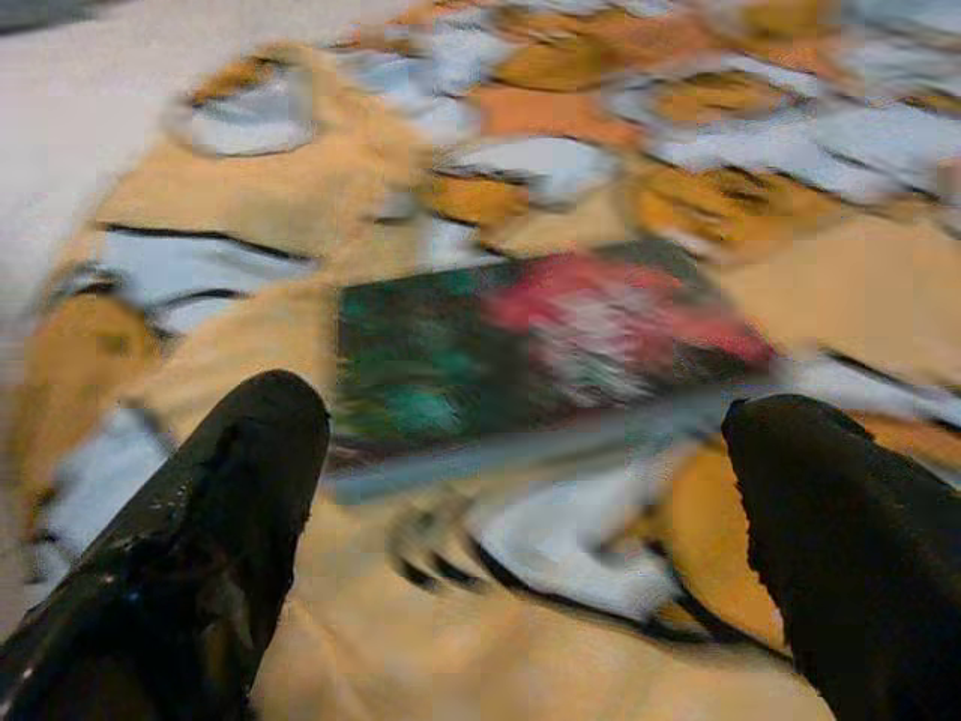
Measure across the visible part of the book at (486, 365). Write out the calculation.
Actual span ≈ 18.8 cm
Endpoints: (335, 398), (736, 311)
Apparent span = sqrt((736 - 335)^2 + (398 - 311)^2) = 410 px
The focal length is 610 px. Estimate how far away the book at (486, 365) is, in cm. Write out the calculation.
Depth = focal length * actual span / apparent span = 610 * 18.8 / 410 = 28.0 cm
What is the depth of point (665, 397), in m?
0.247
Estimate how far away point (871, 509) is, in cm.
6.7
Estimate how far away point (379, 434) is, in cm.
25.1
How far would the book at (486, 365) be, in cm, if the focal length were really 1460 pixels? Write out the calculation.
Depth = focal length * actual span / apparent span = 1460 * 18.8 / 410 = 66.9 cm
